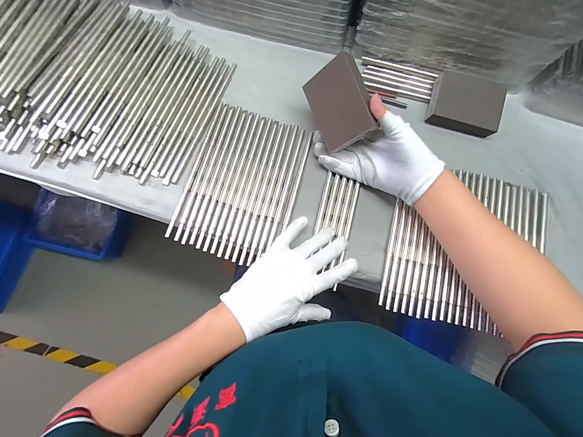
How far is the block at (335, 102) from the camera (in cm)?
32.6
